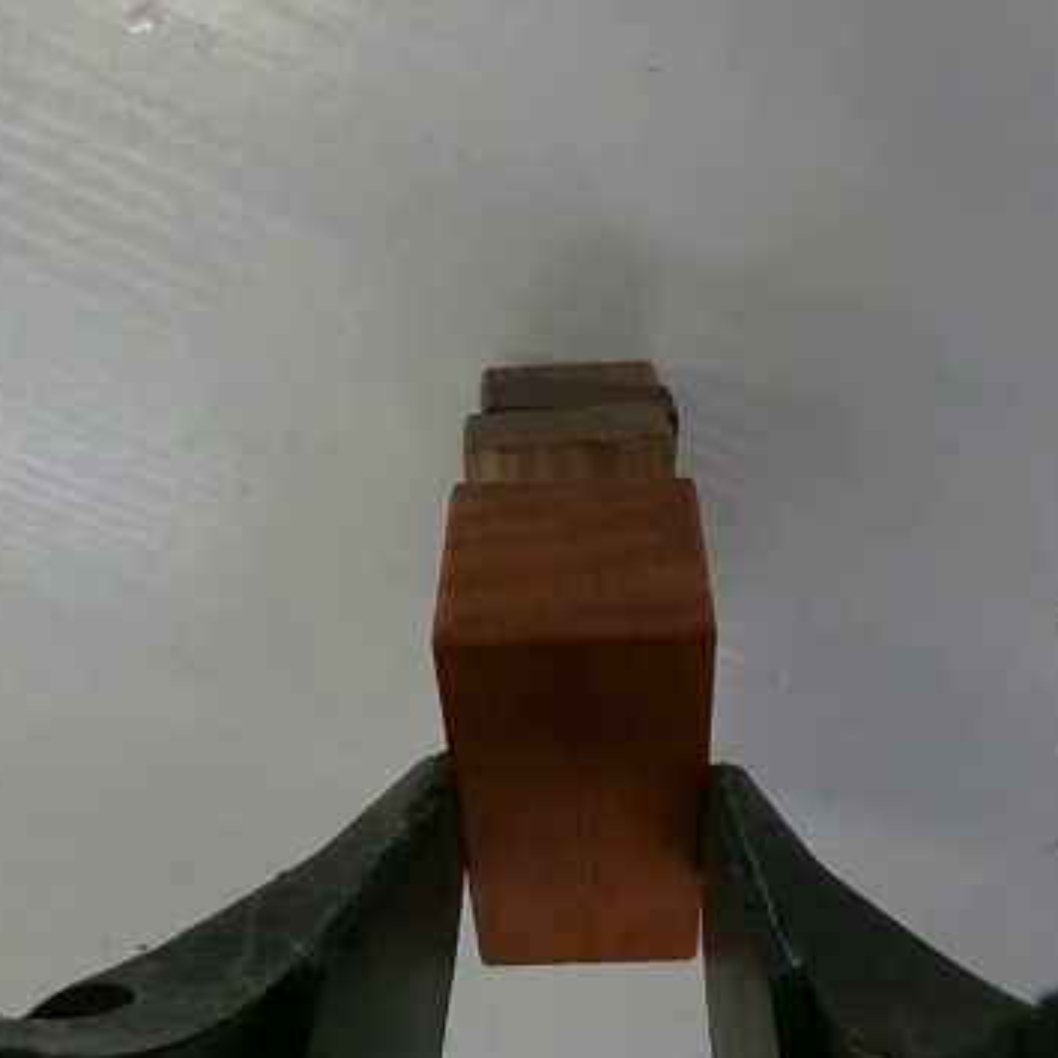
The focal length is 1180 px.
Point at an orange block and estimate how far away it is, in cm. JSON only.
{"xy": [575, 712], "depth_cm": 12.9}
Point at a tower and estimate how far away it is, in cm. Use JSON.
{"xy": [575, 422], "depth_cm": 16.7}
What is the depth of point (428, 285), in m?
0.19
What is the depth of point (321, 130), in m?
0.18
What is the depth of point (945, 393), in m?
0.21
